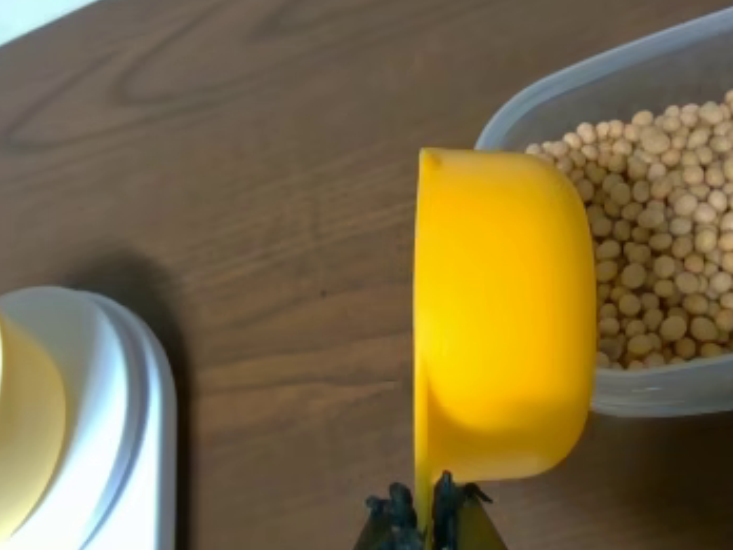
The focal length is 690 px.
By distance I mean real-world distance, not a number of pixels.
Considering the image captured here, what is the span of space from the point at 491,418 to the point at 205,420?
0.735 feet

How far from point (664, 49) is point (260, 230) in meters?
0.20

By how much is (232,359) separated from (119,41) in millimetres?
274

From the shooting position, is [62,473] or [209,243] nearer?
[62,473]

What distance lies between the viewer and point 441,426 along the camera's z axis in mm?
105

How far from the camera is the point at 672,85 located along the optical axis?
0.22 m

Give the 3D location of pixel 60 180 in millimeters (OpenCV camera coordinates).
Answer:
(-185, -57, 430)

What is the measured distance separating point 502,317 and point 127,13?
46.6cm

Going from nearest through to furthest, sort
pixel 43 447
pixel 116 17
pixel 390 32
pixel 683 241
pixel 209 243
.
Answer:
pixel 683 241 → pixel 43 447 → pixel 209 243 → pixel 390 32 → pixel 116 17

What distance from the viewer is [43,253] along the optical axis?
40.3cm

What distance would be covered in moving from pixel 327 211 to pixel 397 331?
0.08 meters

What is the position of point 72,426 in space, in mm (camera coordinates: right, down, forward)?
(-118, 61, 279)

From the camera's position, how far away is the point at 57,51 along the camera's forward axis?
1.644 feet

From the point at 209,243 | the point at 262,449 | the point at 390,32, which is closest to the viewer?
the point at 262,449

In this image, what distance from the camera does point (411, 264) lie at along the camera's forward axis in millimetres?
303

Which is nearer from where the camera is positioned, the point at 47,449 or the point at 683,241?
the point at 683,241

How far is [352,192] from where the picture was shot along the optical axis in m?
0.34

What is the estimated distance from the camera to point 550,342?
0.347 feet

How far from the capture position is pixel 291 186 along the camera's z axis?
1.159 feet

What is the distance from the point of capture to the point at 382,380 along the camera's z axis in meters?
0.28

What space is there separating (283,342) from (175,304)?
0.07m

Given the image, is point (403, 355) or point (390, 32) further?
point (390, 32)

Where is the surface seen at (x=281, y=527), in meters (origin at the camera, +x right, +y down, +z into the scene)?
(-0.033, 0.100, 0.268)
